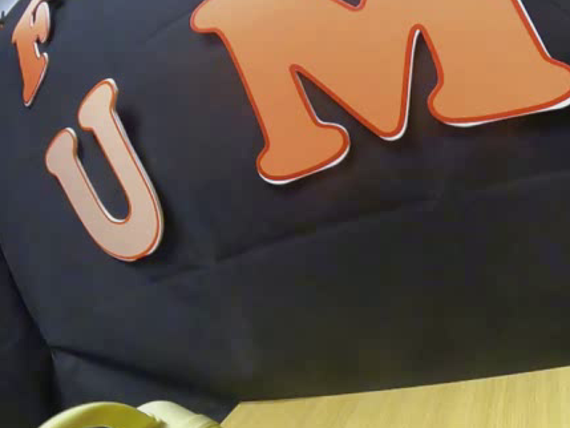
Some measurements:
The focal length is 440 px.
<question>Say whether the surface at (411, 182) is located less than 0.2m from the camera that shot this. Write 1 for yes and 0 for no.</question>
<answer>0</answer>
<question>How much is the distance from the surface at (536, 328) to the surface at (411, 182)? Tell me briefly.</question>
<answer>~0.250m</answer>
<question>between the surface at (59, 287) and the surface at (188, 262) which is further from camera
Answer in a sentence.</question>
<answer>I'd go with the surface at (59, 287).</answer>
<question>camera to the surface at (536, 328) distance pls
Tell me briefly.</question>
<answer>0.422m, roughly.</answer>
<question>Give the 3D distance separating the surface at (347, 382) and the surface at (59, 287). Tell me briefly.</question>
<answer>~0.624m</answer>
